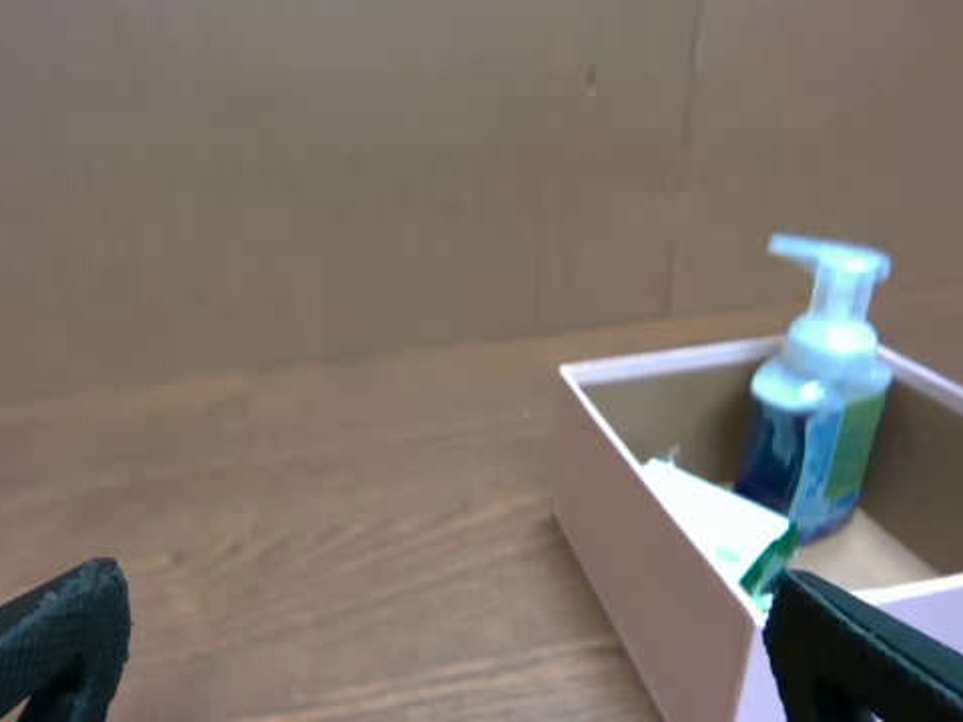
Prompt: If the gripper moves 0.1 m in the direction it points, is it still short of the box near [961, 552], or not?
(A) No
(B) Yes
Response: B

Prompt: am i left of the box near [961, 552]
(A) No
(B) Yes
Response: B

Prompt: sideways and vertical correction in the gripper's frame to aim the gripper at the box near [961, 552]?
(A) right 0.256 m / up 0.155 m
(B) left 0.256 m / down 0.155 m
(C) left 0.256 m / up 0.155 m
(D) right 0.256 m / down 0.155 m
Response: D

